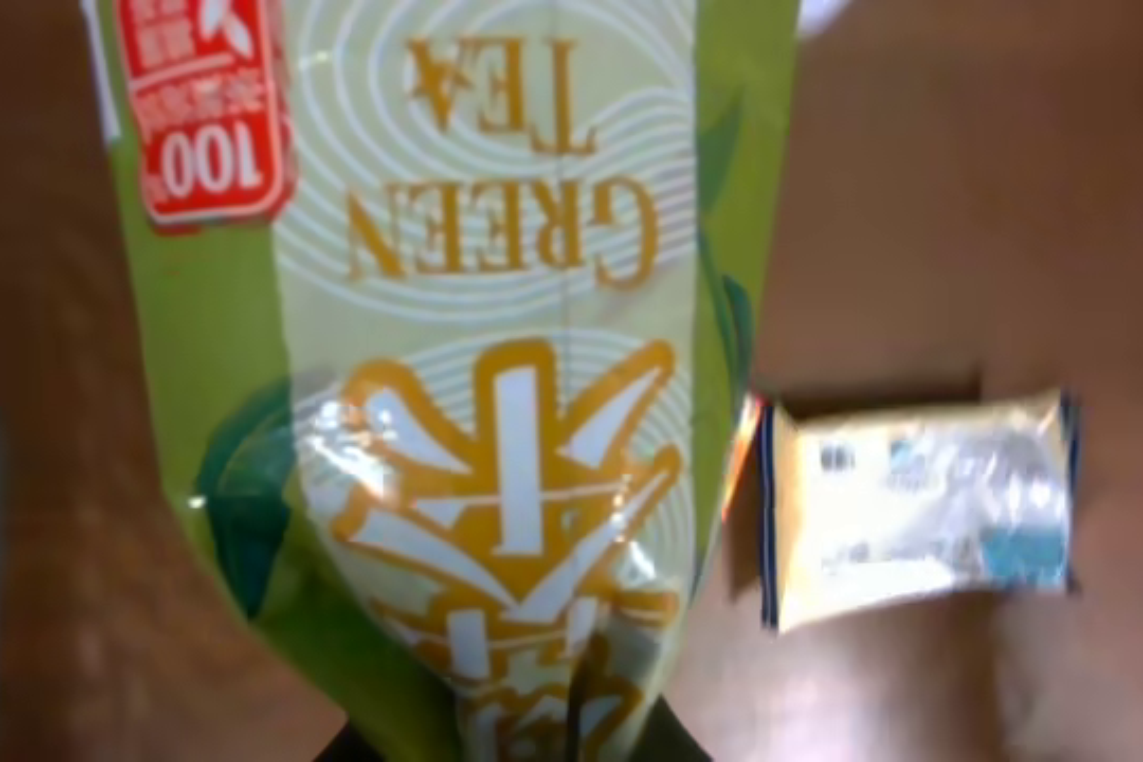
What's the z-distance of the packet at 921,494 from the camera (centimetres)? 41.6 cm.
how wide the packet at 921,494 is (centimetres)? 11.4 cm.
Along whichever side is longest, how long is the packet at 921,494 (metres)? 0.197 m.
